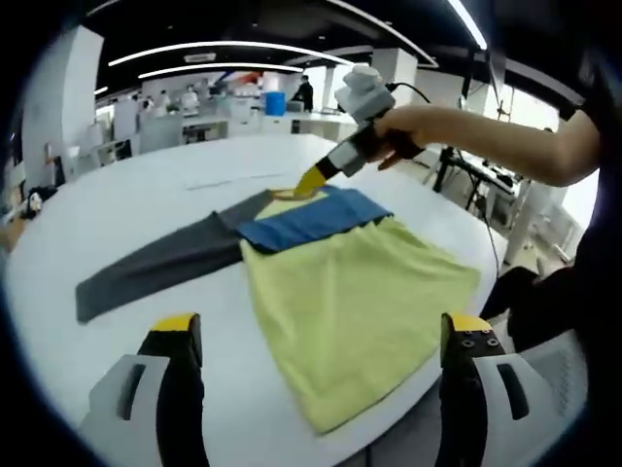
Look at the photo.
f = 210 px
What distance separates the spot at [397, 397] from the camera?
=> 14.2 centimetres
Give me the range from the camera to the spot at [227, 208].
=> 37.6 centimetres
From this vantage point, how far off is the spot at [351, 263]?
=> 30.0 centimetres
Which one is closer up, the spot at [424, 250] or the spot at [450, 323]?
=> The spot at [450, 323]
